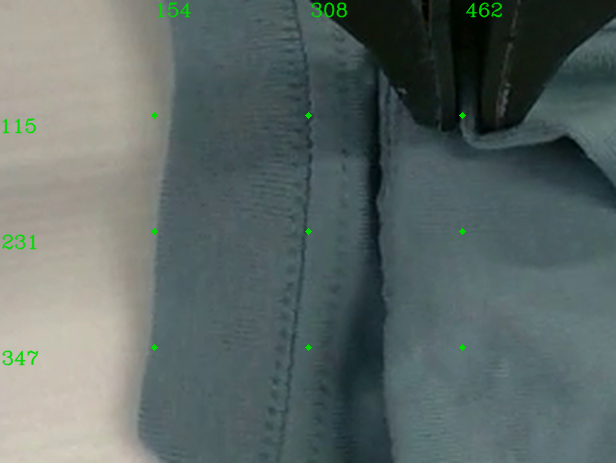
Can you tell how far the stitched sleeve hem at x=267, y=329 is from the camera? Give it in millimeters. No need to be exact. 149 millimeters.
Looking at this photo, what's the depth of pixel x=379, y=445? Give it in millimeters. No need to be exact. 146 millimeters.
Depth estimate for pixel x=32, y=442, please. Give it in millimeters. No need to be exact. 151 millimeters.
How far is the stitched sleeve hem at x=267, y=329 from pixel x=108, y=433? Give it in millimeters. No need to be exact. 29 millimeters.
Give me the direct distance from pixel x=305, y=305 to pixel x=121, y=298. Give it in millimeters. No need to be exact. 31 millimeters.
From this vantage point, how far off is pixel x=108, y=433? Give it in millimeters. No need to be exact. 152 millimeters.
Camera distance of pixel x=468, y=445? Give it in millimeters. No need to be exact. 143 millimeters.
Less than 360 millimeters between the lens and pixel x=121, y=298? Yes.
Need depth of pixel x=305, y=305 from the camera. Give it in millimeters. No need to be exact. 149 millimeters.
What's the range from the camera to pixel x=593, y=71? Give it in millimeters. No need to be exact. 165 millimeters.
